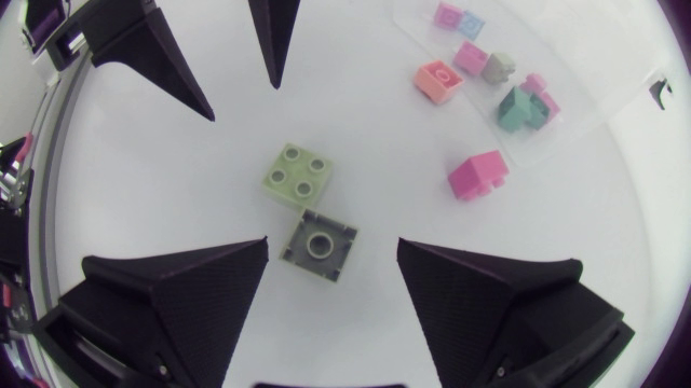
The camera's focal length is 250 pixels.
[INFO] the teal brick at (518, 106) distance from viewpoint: 16.7 cm
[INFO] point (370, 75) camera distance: 20.1 cm
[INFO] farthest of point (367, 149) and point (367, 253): point (367, 149)
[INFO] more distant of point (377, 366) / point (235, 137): point (235, 137)
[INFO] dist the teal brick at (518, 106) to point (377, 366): 23.1 cm
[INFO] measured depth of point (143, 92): 17.8 cm
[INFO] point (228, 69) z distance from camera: 19.3 cm
